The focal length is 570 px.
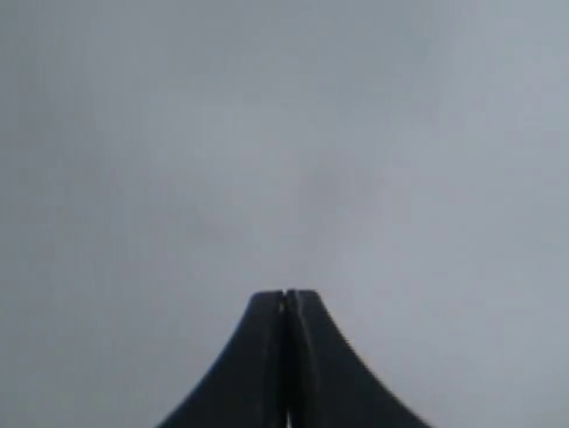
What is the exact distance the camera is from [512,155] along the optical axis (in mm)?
591

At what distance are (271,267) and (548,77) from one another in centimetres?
34.1

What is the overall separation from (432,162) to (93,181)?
35.2cm

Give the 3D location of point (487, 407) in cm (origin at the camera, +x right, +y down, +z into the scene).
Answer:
(23.8, 22.6, 70.1)

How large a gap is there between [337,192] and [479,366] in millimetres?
269

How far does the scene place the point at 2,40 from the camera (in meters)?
0.547

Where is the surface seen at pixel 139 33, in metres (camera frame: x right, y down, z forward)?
(-0.139, -0.174, 0.546)

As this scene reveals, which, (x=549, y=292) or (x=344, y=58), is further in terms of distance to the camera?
(x=549, y=292)

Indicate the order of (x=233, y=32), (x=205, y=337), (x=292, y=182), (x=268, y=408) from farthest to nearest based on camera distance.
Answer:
(x=205, y=337), (x=292, y=182), (x=233, y=32), (x=268, y=408)

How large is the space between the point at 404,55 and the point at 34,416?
0.589 m

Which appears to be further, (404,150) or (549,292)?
(549,292)

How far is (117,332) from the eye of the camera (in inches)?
26.15

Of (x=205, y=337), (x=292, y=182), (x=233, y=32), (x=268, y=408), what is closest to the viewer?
(x=268, y=408)

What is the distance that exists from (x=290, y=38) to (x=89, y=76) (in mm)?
201

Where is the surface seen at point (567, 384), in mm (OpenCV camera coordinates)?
(327, 195, 690)

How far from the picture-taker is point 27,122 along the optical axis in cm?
57.6

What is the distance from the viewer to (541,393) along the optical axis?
0.695m

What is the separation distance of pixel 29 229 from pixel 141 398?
238 millimetres

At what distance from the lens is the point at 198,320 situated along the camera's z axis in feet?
2.164

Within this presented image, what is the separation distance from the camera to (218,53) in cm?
55.3

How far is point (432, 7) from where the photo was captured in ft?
1.770

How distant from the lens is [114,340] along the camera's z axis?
0.668 metres

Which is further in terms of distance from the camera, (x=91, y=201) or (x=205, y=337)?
(x=205, y=337)
